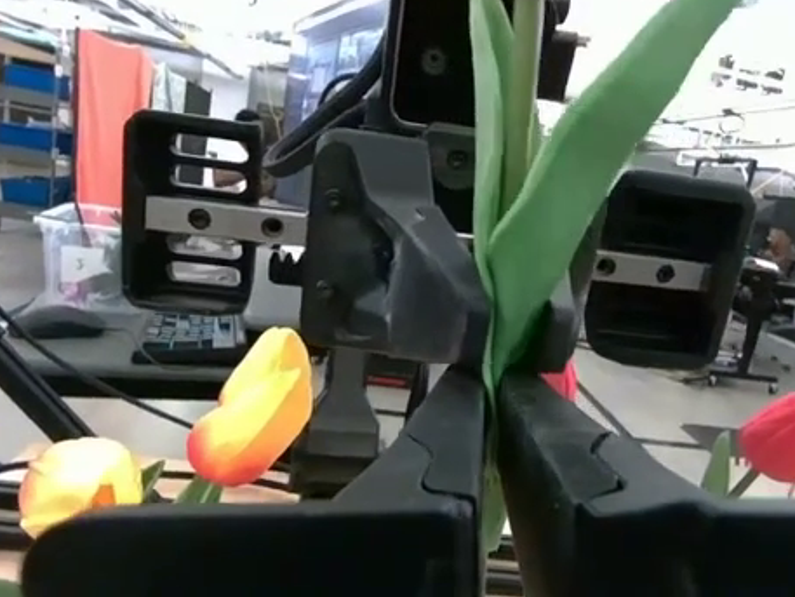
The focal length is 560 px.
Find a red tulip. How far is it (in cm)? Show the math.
Position in the image: (792, 434)
Opposite edges: (790, 394), (790, 482)
Size in pixels = 482 - 394 = 88 px
Real size ~ 4.2 cm
Distance = focal length * real size / size in pixels = 560 * 4.2 / 88 = 26.7 cm
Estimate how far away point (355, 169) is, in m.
0.157
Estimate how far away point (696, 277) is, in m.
0.186
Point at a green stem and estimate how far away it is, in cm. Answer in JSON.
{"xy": [524, 54], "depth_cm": 10.0}
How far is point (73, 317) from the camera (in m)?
0.845
